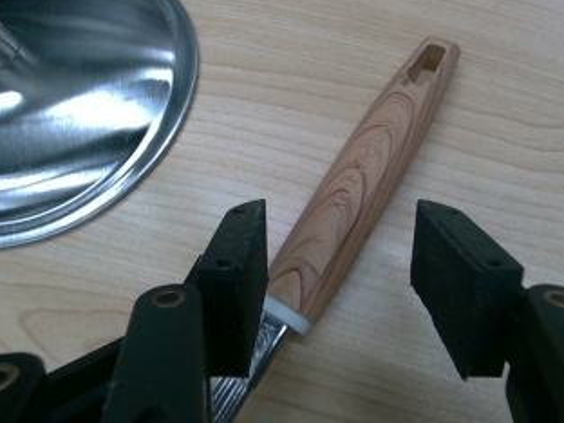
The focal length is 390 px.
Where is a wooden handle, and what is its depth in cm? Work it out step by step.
Pixel: (369, 183)
Opposite edges: (334, 162), (392, 196)
Apparent span = sqrt((392 - 334)**2 + (196 - 162)**2) = 67 px
Physical span ~ 2.2 cm
Depth = focal length * physical span / apparent span = 390 * 2.2 / 67 = 12.8 cm
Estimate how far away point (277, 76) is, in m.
0.163
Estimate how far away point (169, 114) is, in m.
0.156
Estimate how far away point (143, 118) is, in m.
0.155
